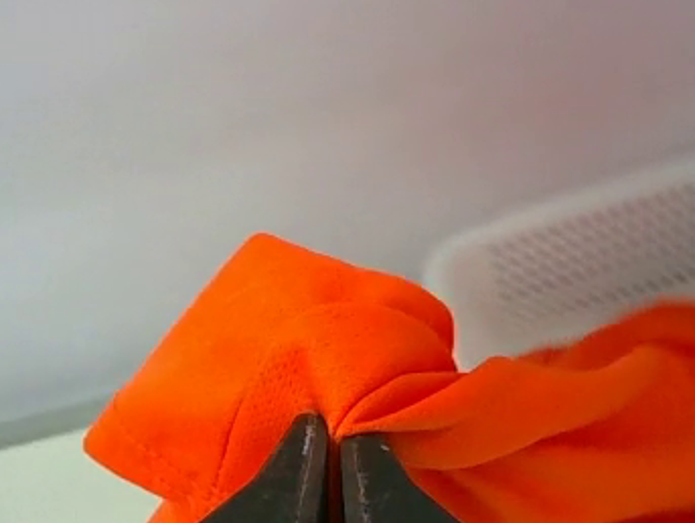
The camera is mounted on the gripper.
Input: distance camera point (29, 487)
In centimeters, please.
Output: ~62.5 cm.
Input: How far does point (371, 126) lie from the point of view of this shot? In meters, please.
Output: ~0.505 m.
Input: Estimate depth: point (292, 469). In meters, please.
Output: ~0.110 m.
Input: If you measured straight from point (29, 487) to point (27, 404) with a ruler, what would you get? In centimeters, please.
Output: ~8.2 cm.
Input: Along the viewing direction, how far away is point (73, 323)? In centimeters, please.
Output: ~61.0 cm.
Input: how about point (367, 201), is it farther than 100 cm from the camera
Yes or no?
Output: No.
